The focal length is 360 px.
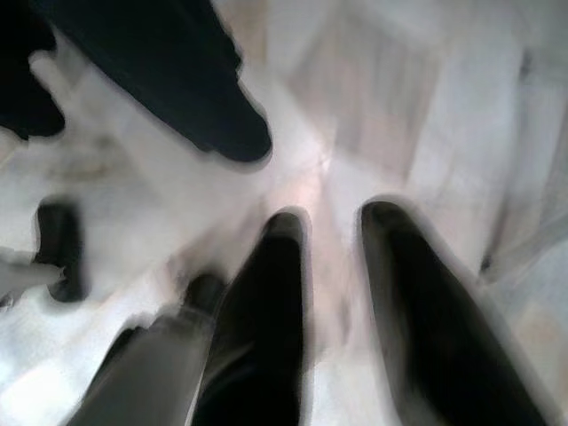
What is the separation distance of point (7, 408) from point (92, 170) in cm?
42.5

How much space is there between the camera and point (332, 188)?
2.122ft

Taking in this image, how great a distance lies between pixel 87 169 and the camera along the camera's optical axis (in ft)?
2.00

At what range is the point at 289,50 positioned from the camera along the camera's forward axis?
0.65 metres

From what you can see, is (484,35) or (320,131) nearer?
(320,131)

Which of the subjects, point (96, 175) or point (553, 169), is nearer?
point (96, 175)

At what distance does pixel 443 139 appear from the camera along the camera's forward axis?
0.69m

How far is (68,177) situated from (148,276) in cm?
21.7

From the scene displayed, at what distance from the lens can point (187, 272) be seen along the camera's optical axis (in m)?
0.62

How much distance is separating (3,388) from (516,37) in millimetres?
1242

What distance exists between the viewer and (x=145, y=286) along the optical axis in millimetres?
616

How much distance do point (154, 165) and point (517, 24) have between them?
86.7cm

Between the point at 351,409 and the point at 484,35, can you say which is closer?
the point at 351,409

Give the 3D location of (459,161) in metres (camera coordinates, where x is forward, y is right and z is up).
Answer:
(0.693, 0.340, 0.088)

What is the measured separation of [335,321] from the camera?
25.08 inches

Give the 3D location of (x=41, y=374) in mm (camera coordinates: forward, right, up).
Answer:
(604, -412, -283)

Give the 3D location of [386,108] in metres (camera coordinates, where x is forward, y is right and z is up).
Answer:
(0.667, 0.191, 0.184)

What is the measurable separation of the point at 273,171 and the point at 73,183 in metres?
0.34

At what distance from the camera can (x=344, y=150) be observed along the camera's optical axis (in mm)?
650

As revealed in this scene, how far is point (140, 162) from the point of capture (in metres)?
0.62

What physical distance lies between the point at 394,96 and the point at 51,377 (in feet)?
2.58
